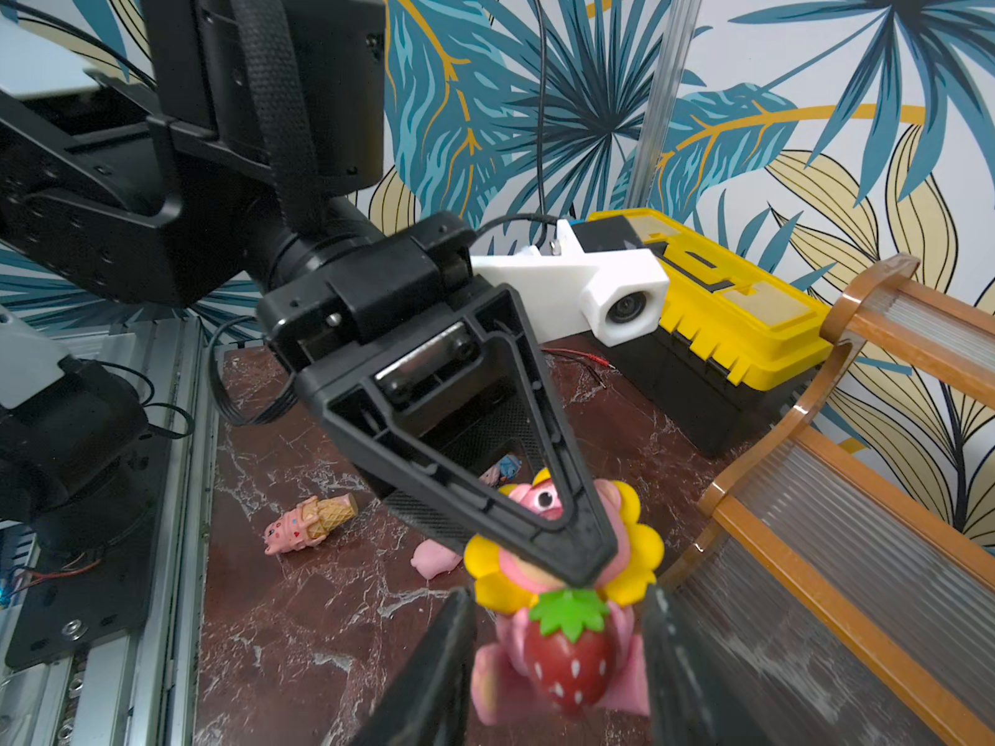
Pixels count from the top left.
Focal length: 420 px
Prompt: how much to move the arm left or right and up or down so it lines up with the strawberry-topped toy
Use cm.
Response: Needs 0.1 centimetres to the right and 1.3 centimetres down to point at the strawberry-topped toy.

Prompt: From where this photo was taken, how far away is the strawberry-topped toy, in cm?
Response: Depth: 9.8 centimetres.

